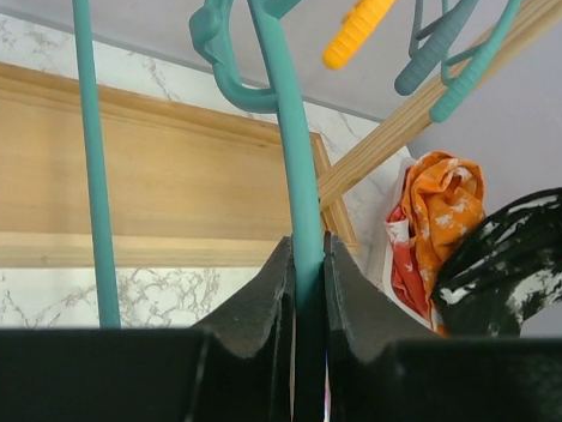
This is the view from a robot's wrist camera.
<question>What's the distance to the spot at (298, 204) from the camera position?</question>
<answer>11.9 centimeters.</answer>
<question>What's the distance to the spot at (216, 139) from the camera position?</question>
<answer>75.3 centimeters.</answer>
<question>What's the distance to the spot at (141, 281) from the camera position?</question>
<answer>57.5 centimeters.</answer>
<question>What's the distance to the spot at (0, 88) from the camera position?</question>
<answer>57.7 centimeters.</answer>
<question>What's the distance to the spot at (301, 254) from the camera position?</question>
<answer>11.6 centimeters.</answer>
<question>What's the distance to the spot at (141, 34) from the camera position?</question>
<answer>77.7 centimeters.</answer>
